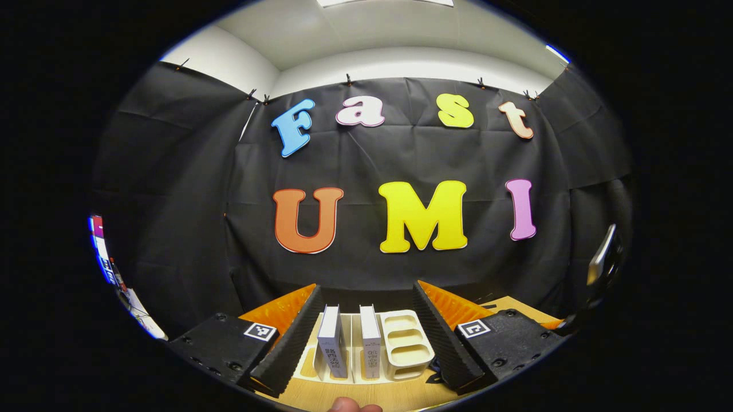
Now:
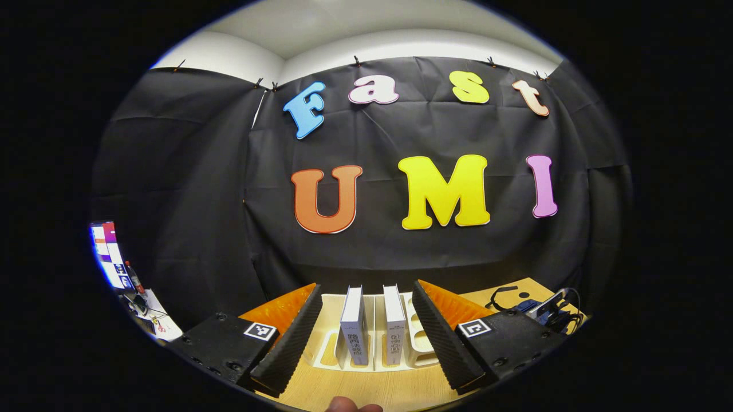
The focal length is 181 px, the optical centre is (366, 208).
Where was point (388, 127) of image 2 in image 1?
[371, 151]
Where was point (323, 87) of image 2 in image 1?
[312, 105]
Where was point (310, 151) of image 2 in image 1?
[294, 170]
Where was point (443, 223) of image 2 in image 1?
[420, 247]
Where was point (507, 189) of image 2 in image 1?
[486, 213]
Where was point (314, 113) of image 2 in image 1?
[301, 131]
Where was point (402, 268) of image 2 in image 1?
[379, 289]
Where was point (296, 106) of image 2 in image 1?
[285, 123]
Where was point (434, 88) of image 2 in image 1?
[420, 112]
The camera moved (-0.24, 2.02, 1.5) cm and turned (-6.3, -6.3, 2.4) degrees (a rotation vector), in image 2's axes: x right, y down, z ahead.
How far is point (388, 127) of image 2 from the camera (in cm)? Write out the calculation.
Match in image 1: (371, 151)
Lens distortion: too large to triangulate
Estimated depth: about 58.8 cm
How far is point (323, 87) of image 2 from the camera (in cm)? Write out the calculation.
Match in image 1: (312, 105)
Lens distortion: too large to triangulate
Estimated depth: about 65.9 cm
